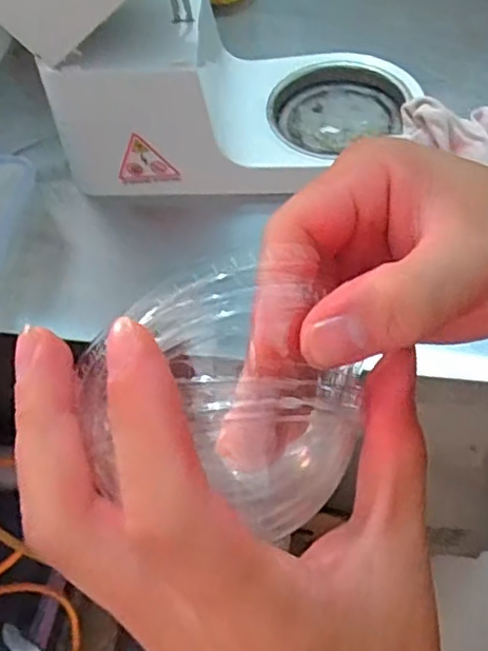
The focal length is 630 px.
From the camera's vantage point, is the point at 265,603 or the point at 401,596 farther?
the point at 401,596

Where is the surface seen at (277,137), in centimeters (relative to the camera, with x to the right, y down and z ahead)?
(3.6, -20.3, 66.1)

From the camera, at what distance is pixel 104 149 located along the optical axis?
63.1 cm

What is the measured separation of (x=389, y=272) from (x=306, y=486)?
0.07 meters

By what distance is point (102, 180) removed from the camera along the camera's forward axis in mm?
664

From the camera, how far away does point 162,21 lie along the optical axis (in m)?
0.59

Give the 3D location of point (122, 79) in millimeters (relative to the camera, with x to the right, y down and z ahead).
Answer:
(-109, -221, 558)

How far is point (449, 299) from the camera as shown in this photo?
0.16 m

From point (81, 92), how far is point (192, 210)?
172 millimetres

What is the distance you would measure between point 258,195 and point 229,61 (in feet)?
0.55

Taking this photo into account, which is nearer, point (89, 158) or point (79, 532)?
point (79, 532)

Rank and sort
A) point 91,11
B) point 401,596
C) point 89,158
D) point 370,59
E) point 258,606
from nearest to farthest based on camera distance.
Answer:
point 258,606 → point 401,596 → point 91,11 → point 89,158 → point 370,59

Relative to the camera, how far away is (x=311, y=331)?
15.6cm

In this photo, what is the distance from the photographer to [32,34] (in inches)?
20.97

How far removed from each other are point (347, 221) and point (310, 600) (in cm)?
9.7

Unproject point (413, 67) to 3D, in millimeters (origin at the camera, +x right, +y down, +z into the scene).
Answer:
(208, -316, 733)

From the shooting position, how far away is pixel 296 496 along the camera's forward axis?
17.7cm

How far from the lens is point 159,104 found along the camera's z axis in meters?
0.58

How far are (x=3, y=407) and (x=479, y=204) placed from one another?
2.472ft

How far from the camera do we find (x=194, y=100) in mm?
571

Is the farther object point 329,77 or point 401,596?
point 329,77

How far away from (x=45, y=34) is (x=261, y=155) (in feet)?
0.74

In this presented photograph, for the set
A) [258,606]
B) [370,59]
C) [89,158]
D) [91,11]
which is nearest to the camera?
[258,606]
